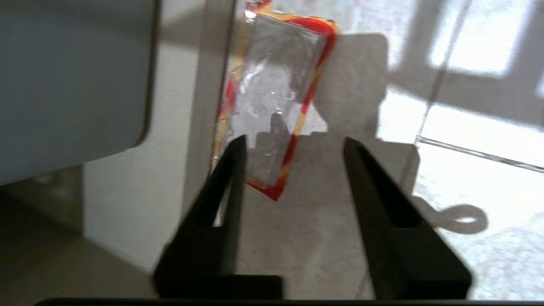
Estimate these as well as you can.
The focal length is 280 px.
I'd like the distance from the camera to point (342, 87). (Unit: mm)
approx. 185 mm
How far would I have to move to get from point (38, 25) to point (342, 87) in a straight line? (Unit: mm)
approx. 167 mm
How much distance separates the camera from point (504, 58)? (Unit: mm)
approx. 152 mm
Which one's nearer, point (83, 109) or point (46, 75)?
point (46, 75)
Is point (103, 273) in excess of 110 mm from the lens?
yes
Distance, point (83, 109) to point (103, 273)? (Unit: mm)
approx. 148 mm
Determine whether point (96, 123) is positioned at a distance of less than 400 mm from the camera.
yes
